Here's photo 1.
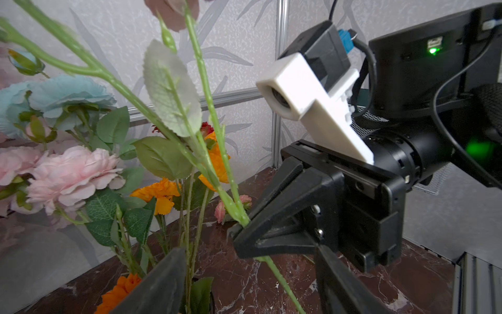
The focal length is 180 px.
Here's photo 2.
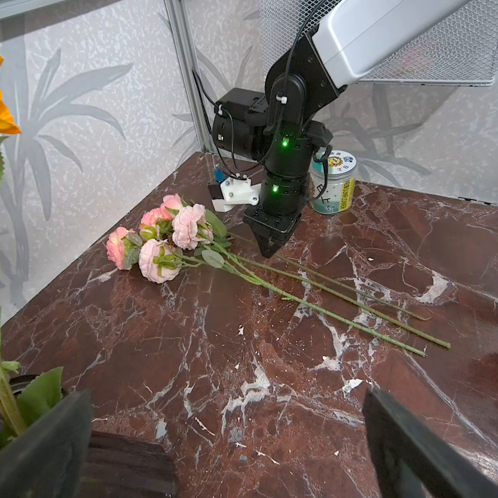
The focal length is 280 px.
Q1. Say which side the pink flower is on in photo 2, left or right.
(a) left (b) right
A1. a

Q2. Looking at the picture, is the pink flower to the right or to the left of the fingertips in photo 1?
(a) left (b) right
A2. a

